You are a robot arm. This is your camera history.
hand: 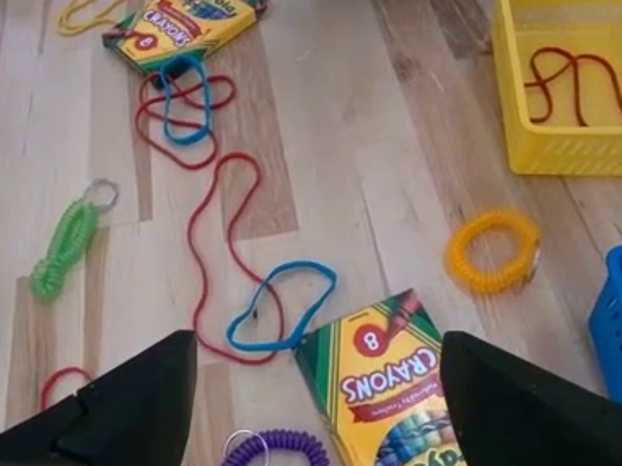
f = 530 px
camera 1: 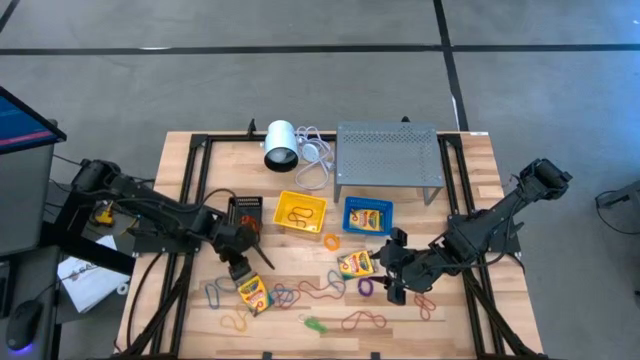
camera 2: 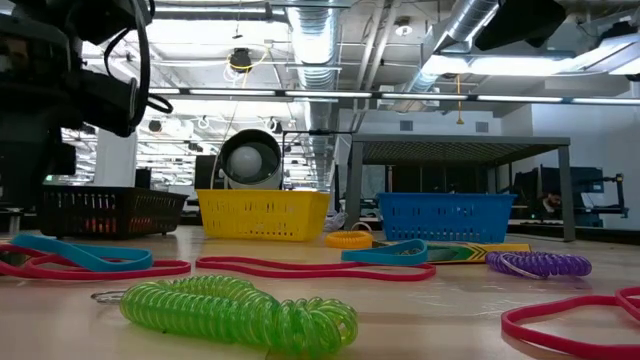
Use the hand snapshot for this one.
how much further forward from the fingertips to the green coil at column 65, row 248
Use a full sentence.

In the gripper's forward direction, the gap from the tips to the green coil at column 65, row 248 measures 214mm.

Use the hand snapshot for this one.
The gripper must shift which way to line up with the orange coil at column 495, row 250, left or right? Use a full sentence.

To line up with the orange coil at column 495, row 250, the gripper must shift right.

